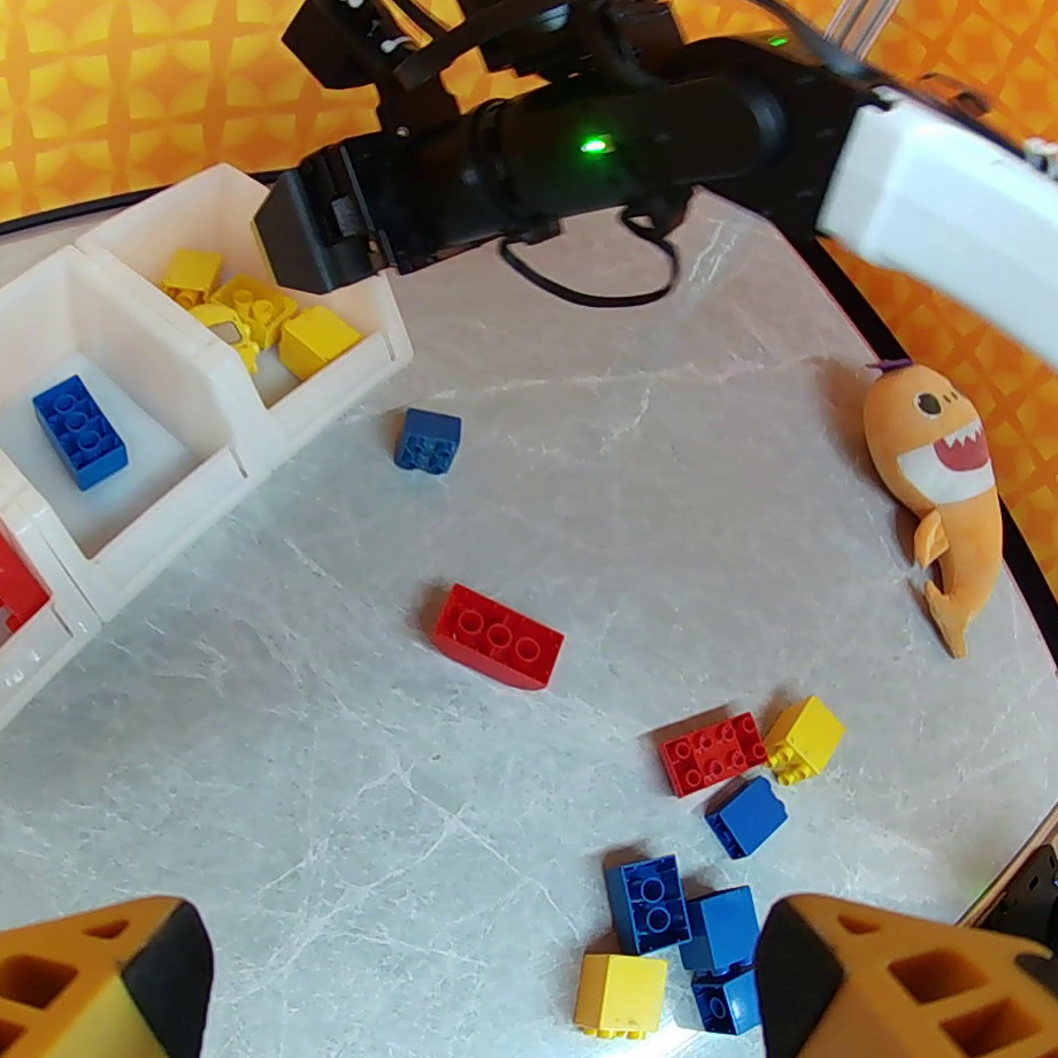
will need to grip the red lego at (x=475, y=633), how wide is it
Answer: around 1.4 inches
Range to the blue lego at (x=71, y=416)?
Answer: around 15.1 inches
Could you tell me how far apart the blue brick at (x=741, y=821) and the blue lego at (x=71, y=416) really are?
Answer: around 16.9 inches
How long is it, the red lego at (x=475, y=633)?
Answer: around 2.5 inches
